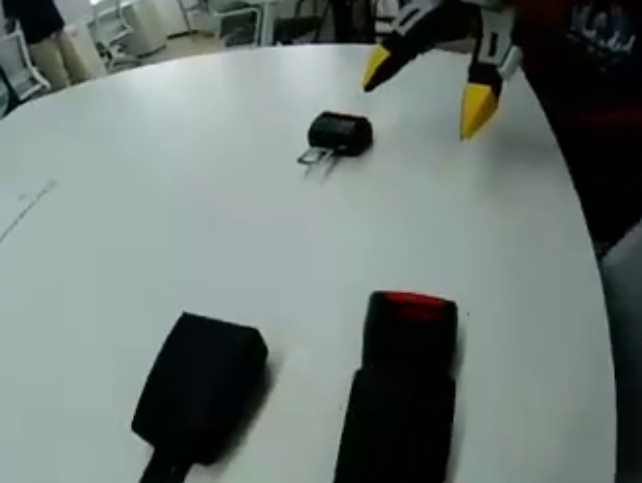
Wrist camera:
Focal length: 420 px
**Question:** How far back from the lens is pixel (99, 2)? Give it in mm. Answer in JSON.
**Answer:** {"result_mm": 3188}

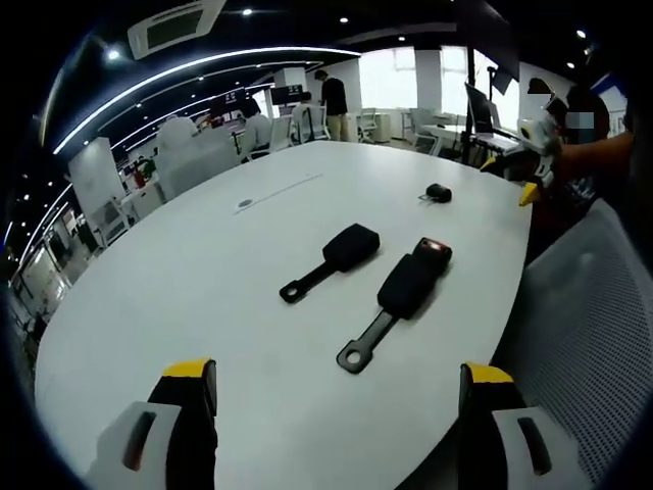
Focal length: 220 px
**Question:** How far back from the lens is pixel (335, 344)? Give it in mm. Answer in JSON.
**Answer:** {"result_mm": 219}

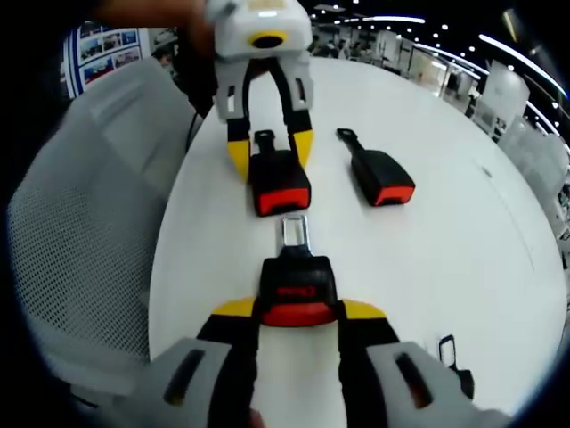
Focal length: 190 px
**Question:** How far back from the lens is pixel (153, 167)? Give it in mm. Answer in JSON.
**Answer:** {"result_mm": 198}

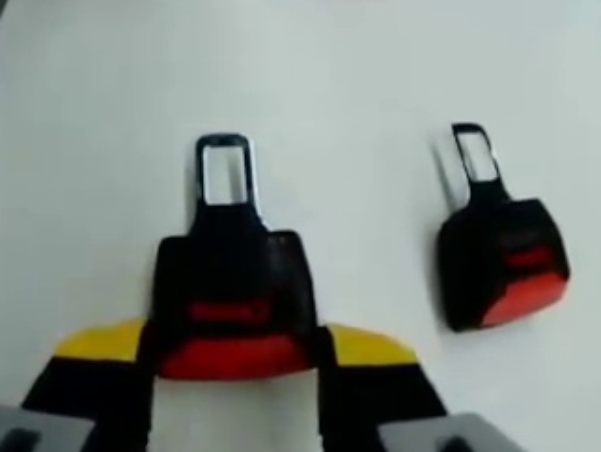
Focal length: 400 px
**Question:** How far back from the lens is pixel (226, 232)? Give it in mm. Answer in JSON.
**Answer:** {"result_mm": 133}

